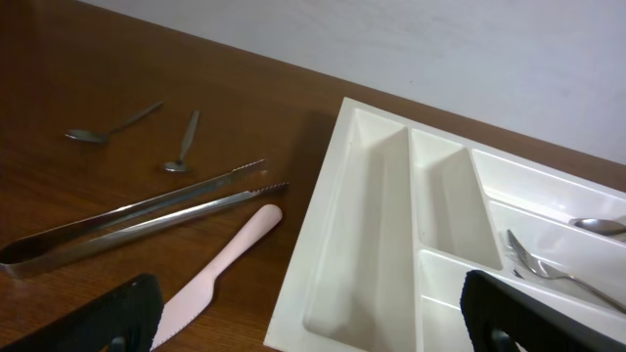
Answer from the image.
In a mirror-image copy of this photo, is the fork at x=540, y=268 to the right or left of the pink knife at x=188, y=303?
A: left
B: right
A
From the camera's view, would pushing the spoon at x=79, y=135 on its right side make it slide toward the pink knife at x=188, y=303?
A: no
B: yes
A
